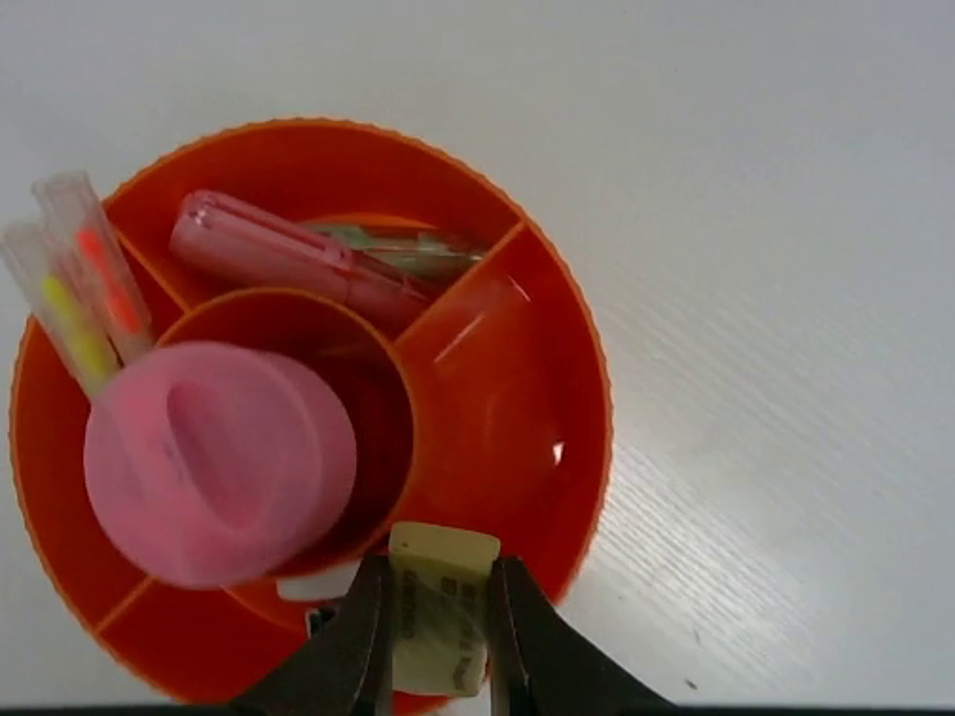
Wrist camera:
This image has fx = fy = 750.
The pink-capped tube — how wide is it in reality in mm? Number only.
47
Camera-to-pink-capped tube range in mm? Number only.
123
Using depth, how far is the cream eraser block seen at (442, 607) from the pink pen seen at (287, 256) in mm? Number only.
108
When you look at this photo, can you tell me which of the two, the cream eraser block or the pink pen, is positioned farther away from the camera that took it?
pink pen
